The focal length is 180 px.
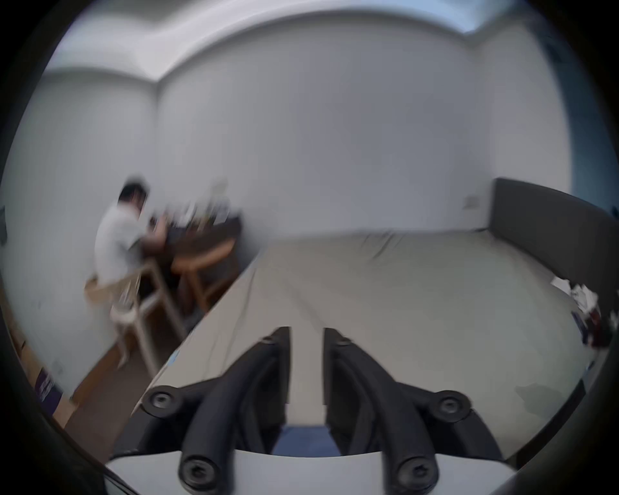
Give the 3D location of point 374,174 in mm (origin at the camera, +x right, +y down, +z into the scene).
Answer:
(473, -541, 1219)

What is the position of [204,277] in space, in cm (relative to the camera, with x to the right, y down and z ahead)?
(-69.9, 19.2, 108.0)

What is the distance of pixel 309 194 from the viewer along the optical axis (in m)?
1.348

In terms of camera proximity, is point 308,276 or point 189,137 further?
point 189,137

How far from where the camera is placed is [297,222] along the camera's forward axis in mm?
1444

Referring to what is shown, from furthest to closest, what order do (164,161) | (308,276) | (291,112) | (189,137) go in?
1. (164,161)
2. (189,137)
3. (291,112)
4. (308,276)

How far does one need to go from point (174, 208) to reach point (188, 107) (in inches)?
40.97

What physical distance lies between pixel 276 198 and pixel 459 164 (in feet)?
5.017

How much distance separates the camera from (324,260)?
112.2 cm

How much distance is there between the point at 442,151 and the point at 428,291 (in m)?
1.118

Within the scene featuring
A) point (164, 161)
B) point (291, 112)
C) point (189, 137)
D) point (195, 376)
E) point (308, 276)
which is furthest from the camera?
point (164, 161)

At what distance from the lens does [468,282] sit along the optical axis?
684 millimetres

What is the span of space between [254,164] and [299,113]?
529mm

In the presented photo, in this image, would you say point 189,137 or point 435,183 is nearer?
point 435,183

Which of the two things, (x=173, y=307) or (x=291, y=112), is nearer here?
(x=173, y=307)

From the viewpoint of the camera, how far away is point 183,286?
1.157 metres

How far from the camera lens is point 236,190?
1.417 meters

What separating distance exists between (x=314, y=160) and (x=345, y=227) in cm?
55.6

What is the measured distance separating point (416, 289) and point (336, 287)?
0.372 metres

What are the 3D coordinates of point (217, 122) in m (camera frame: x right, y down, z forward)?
(-0.794, -1.083, 1.200)

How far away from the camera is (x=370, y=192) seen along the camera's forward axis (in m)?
1.274

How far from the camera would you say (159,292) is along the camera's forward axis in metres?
0.915

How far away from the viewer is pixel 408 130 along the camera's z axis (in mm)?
1041
